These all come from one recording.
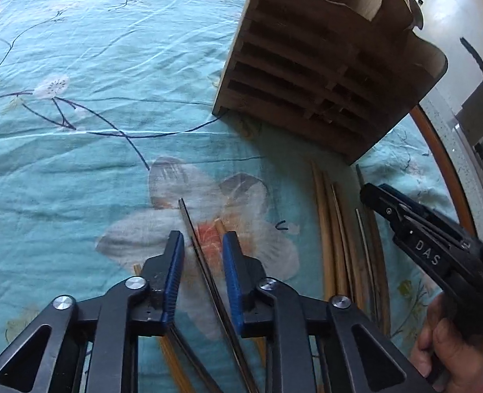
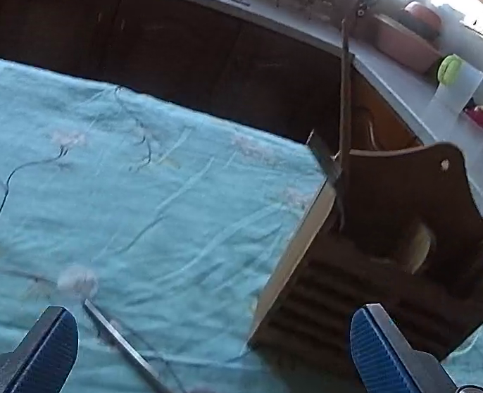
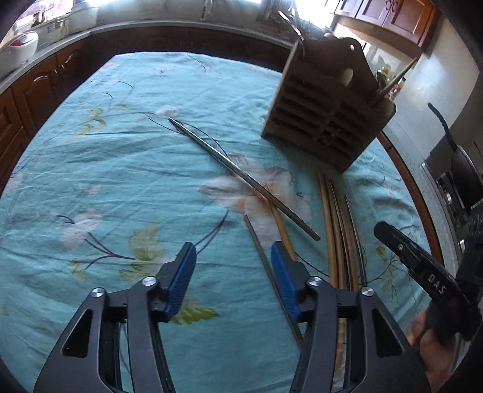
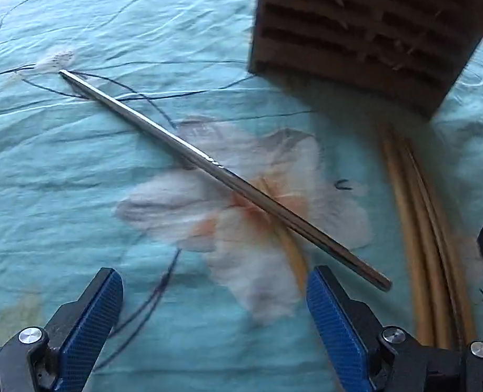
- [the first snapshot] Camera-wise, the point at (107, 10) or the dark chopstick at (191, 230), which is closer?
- Between the point at (107, 10) and the dark chopstick at (191, 230), the one closer to the camera is the dark chopstick at (191, 230).
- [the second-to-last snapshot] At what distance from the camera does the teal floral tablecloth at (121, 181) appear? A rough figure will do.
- The range from the camera to the teal floral tablecloth at (121, 181) is 15 cm.
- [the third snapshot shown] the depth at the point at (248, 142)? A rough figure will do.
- From where the picture was taken, the point at (248, 142) is about 22 cm away.
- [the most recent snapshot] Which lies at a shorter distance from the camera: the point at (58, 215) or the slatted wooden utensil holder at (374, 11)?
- Checking the point at (58, 215) against the slatted wooden utensil holder at (374, 11), the one with less depth is the point at (58, 215).
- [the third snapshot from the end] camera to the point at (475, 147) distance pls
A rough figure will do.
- The point at (475, 147) has a depth from the camera of 95 cm.
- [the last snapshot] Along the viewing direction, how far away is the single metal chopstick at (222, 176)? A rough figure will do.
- The single metal chopstick at (222, 176) sits 15 cm from the camera.
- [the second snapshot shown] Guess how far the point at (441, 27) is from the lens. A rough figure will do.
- From where the picture was taken, the point at (441, 27) is about 169 cm away.
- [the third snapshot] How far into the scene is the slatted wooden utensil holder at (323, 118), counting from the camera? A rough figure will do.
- From where the picture was taken, the slatted wooden utensil holder at (323, 118) is about 19 cm away.
